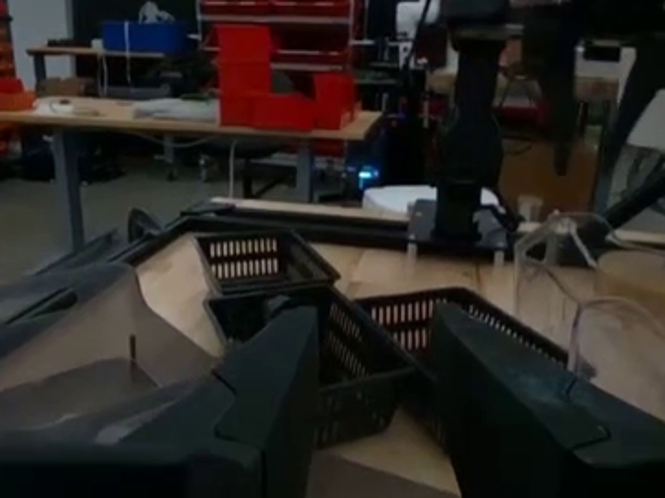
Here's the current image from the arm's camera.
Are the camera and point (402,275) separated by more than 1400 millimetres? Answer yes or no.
no

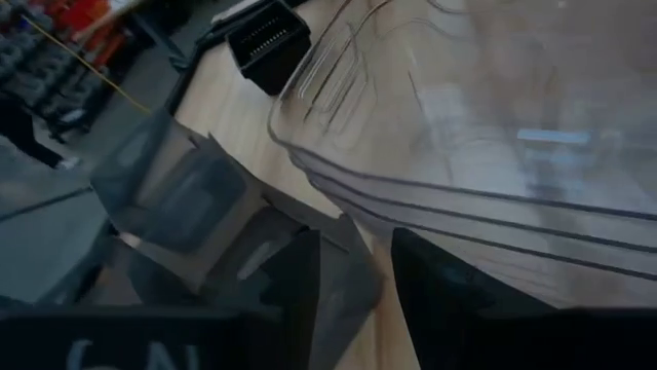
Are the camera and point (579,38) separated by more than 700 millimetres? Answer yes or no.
no

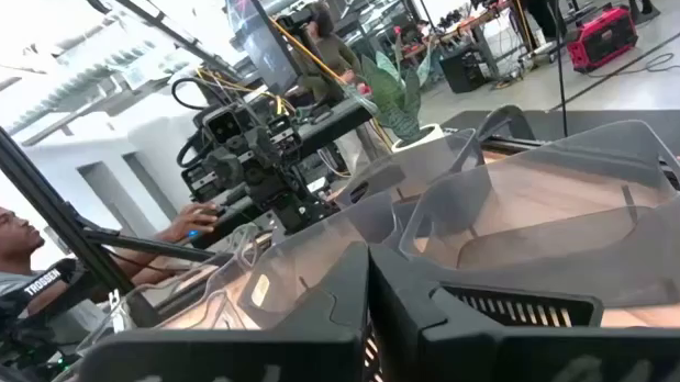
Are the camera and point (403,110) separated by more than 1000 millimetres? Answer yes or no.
no

